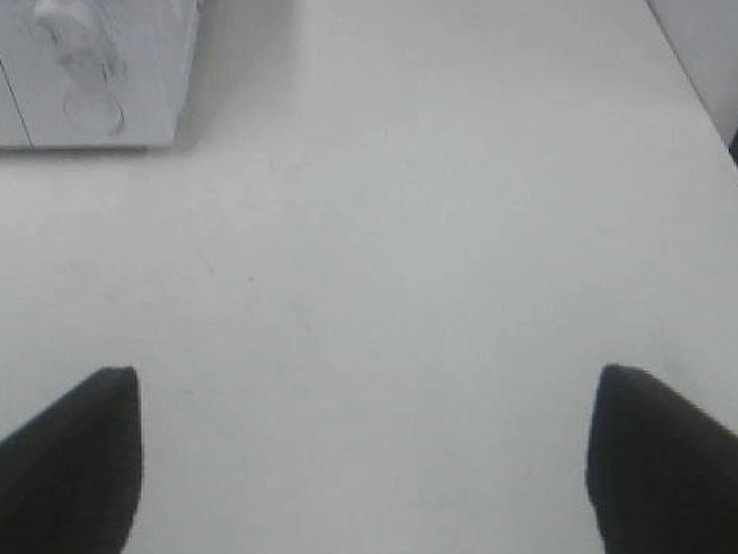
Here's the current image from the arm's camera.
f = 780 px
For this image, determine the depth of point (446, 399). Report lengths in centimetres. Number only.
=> 43.3
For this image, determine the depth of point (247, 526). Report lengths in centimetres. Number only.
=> 38.7
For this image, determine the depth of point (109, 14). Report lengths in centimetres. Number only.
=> 44.5
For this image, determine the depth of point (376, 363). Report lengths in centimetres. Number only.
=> 44.5
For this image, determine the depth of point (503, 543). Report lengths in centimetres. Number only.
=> 38.6
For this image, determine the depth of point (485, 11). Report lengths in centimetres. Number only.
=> 67.6
